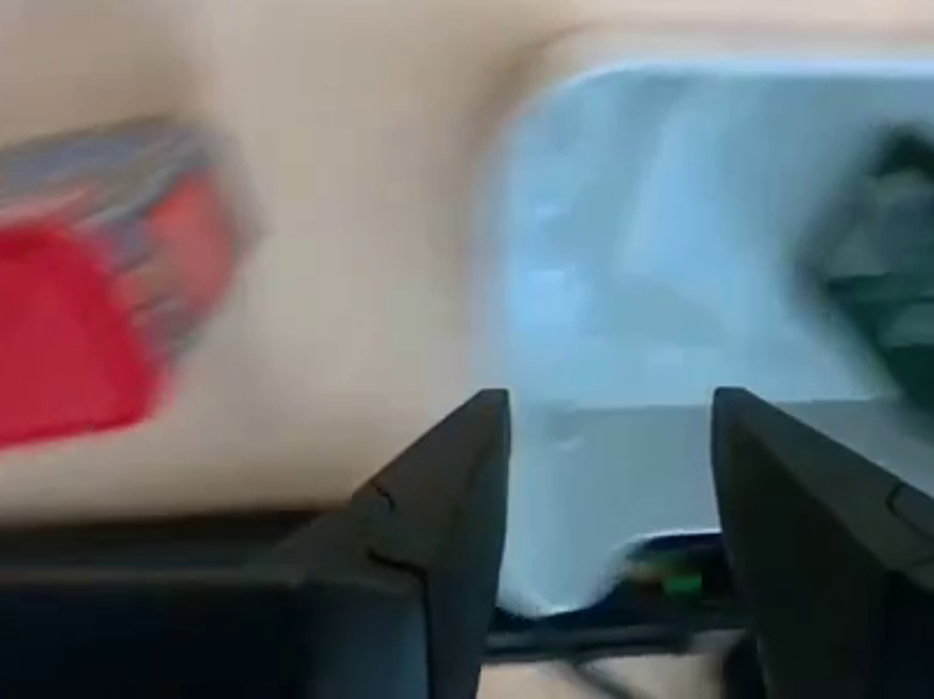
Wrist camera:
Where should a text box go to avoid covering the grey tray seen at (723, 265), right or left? left
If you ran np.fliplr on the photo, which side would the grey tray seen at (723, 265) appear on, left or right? left
